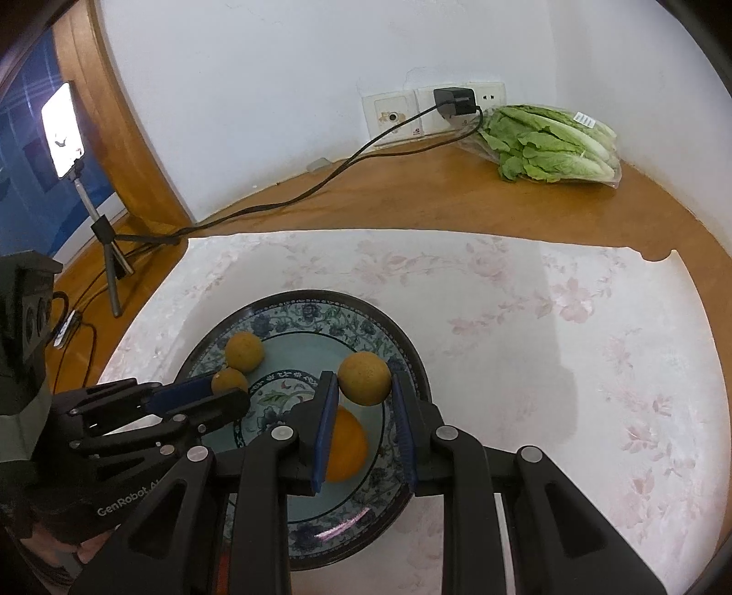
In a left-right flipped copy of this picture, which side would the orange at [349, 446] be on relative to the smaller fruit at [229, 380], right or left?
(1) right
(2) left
2
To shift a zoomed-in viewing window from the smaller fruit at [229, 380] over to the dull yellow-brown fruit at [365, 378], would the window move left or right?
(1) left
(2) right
2
